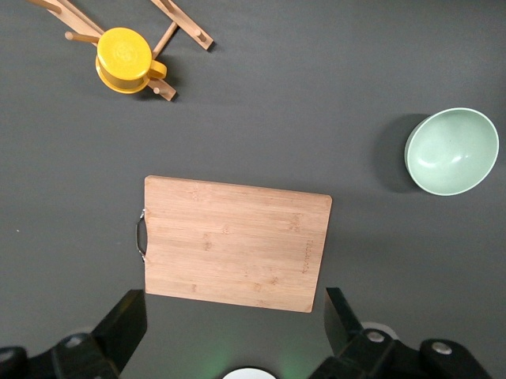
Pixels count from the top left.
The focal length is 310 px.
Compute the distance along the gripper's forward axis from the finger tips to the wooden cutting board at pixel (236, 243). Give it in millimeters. Around 393 mm to go.
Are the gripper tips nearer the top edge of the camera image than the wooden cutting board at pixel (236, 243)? No.
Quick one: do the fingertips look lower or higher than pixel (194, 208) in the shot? The fingertips are lower in the shot.
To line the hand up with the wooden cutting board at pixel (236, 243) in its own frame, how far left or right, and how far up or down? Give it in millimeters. The gripper should go 24 mm to the left and 65 mm down.
